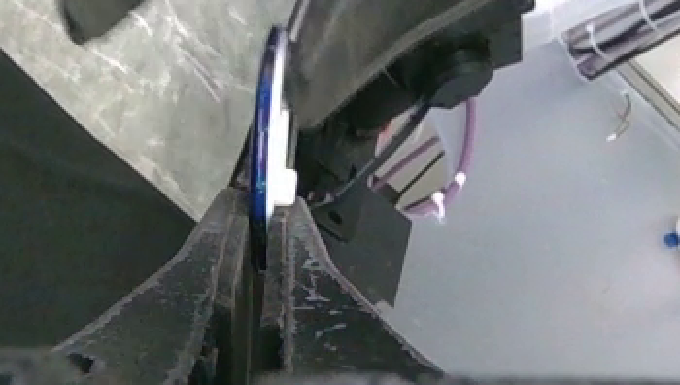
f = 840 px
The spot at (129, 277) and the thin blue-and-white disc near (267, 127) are ten inches apart.
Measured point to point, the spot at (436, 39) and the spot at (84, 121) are seven inches apart.
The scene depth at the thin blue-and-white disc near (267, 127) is five inches.
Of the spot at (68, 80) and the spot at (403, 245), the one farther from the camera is the spot at (403, 245).
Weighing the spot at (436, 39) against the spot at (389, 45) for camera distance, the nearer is the spot at (389, 45).
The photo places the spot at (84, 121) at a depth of sixteen inches.
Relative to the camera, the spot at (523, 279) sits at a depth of twenty-four inches.
